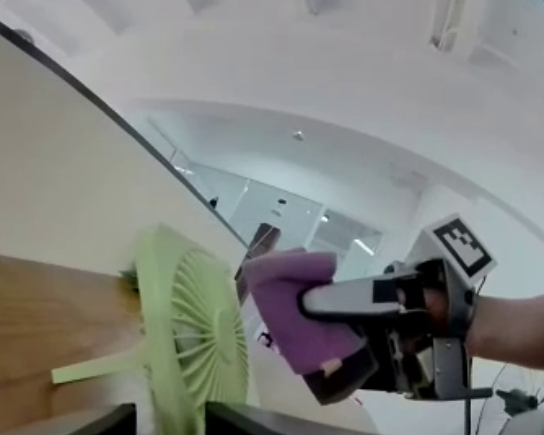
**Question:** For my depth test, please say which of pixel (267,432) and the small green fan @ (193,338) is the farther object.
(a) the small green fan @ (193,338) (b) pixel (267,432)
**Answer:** a

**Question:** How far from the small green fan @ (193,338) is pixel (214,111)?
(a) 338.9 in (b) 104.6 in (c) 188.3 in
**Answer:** b

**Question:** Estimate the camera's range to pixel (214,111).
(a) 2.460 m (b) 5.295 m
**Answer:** a

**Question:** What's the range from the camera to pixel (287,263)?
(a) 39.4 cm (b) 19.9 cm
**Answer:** b

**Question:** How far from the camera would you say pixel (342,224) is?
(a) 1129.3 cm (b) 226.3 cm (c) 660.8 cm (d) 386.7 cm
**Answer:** d

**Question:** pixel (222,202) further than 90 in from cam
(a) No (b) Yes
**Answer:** b

